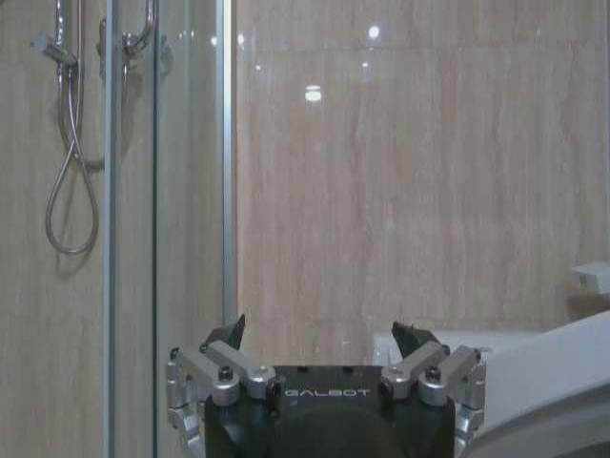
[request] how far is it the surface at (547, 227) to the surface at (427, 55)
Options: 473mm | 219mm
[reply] 473mm
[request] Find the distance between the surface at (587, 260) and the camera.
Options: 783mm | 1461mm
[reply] 783mm
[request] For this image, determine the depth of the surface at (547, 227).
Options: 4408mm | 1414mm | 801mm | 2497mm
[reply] 801mm
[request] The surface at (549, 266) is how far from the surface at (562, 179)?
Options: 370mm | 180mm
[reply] 180mm
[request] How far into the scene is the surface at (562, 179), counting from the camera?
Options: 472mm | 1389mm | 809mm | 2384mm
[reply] 809mm
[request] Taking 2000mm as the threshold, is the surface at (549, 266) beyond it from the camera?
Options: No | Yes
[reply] No
